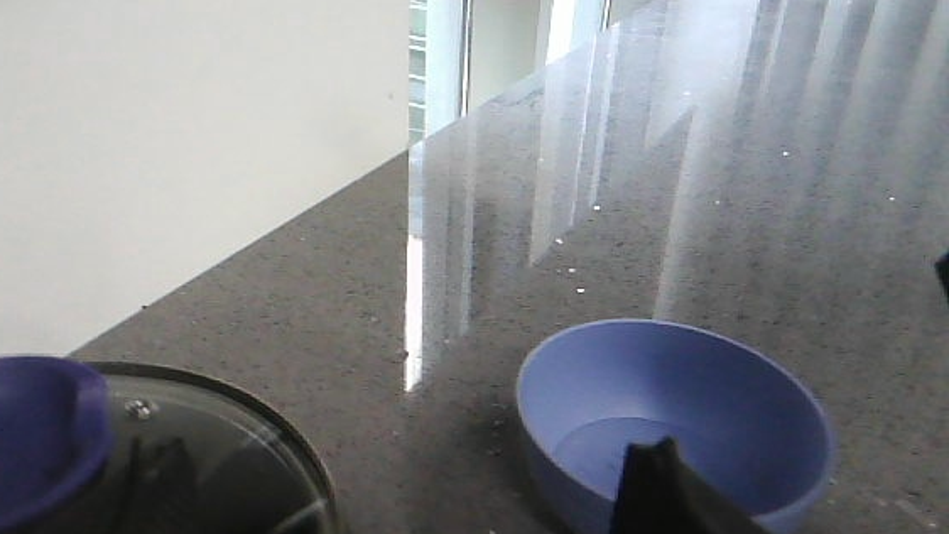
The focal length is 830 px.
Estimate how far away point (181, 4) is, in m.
0.552
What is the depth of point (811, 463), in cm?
39.8
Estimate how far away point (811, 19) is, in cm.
131.3
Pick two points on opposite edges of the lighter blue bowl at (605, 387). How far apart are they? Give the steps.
Physical size ≈ 15.1 cm
Opposite edges: (526, 443), (827, 417)
Apparent size = √((827 - 526)² + (443 - 417)²) = 302 px
